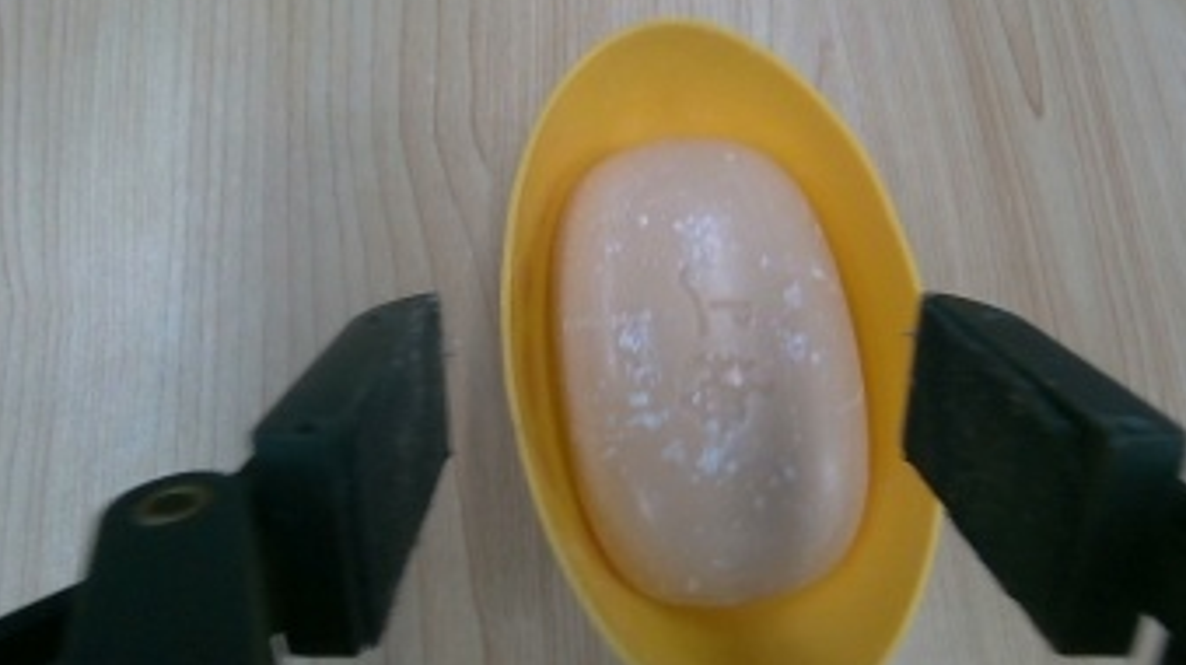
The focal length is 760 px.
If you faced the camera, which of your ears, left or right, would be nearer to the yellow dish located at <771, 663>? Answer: Left
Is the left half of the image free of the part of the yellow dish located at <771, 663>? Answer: Yes
